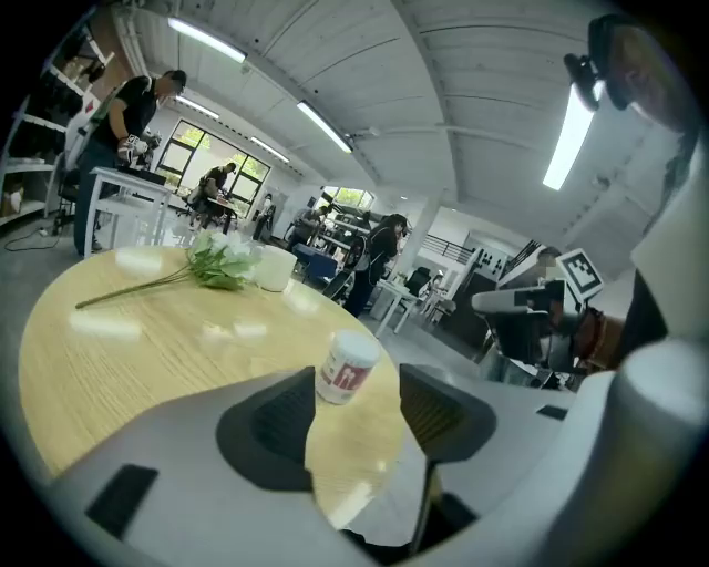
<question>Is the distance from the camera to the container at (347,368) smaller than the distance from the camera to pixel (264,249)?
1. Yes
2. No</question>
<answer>1</answer>
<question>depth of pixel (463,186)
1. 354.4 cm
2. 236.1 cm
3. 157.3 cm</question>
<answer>2</answer>
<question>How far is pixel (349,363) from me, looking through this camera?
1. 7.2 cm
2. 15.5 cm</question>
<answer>2</answer>
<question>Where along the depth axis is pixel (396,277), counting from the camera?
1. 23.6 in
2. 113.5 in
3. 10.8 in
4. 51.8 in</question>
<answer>2</answer>
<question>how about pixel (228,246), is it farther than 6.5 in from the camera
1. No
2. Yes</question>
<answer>2</answer>
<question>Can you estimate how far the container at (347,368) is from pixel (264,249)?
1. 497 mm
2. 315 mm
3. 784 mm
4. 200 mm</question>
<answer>2</answer>
